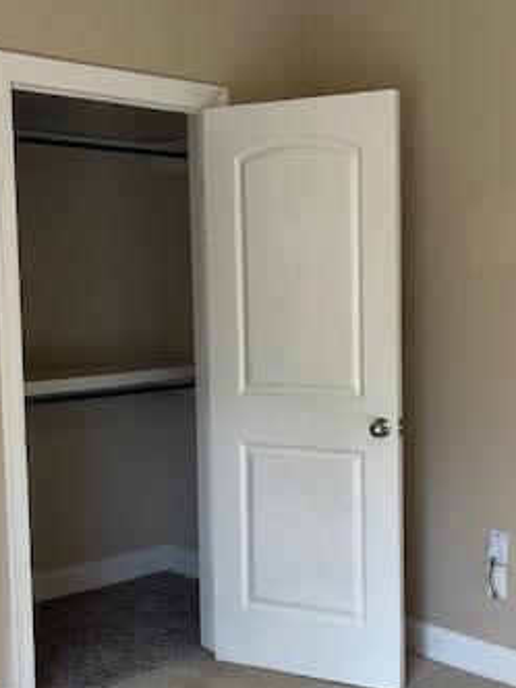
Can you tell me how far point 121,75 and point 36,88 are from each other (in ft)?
0.99

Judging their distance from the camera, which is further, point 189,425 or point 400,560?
point 189,425

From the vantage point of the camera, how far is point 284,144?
129 inches

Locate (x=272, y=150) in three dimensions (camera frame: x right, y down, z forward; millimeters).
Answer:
(51, -655, 3293)

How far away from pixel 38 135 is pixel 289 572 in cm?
220

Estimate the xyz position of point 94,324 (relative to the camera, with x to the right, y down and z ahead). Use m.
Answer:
(-0.76, -0.09, 4.63)

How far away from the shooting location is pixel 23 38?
3.02 meters

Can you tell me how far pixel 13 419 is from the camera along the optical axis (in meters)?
3.06

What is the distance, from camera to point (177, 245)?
4.80 metres

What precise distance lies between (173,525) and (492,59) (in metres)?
2.69

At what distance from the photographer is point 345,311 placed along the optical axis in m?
3.20

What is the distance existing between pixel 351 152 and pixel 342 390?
784mm

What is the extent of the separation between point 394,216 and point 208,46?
3.16 feet

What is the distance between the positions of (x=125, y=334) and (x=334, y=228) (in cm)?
181

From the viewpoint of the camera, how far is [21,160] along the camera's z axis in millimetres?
4345

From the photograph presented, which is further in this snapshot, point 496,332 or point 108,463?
point 108,463

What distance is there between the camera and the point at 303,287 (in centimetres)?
328

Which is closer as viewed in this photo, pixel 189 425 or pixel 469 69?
pixel 469 69

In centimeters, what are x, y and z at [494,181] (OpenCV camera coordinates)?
(78, -54, 318)

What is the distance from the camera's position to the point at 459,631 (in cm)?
340

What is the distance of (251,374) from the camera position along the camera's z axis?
134 inches
